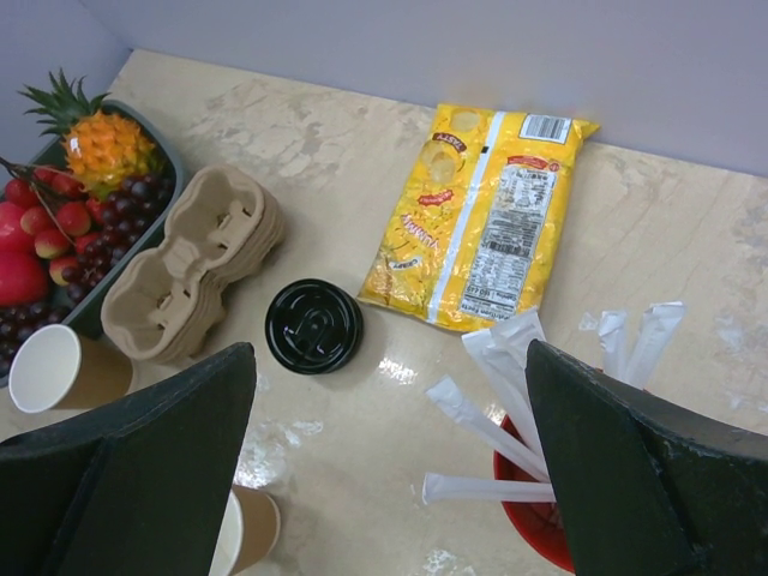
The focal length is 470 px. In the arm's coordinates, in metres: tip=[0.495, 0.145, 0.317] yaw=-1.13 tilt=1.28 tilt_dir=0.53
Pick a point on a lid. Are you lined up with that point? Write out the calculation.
Lid: pixel (313, 317)
Spot straight below the gripper: (442, 399)
Gap right in the image: about -0.154 m
Gap up in the image: about 0.112 m
Image right, in the arm's axes = (cos(yaw), sin(yaw)) = (cos(-1.13), sin(-1.13)) = (0.427, -0.904)
Image up, in the arm's axes = (-sin(yaw), cos(yaw)) = (0.904, 0.427)
Move = gap right * image right + gap up * image up = -0.154 * (0.427, -0.904) + 0.112 * (0.904, 0.427) = (0.035, 0.187) m
Goal = tip + move = (0.495, 0.145) + (0.035, 0.187) = (0.530, 0.332) m
Length of the move = sqrt(0.035^2 + 0.187^2) = 0.190 m
Lined up (within 0.02 m)? 0.190 >= 0.02, so no
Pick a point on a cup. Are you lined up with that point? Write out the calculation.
Cup: pixel (65, 371)
Spot straight below the gripper: (442, 399)
Gap right in the image: about -0.394 m
Gap up in the image: about 0.063 m
Image right, in the arm's axes = (cos(yaw), sin(yaw)) = (cos(-1.13), sin(-1.13)) = (0.427, -0.904)
Image up, in the arm's axes = (-sin(yaw), cos(yaw)) = (0.904, 0.427)
Move = gap right * image right + gap up * image up = -0.394 * (0.427, -0.904) + 0.063 * (0.904, 0.427) = (-0.111, 0.383) m
Goal = tip + move = (0.495, 0.145) + (-0.111, 0.383) = (0.384, 0.528) m
Length of the move = sqrt((-0.111)^2 + 0.383^2) = 0.399 m
Lined up (within 0.02 m)? 0.399 >= 0.02, so no
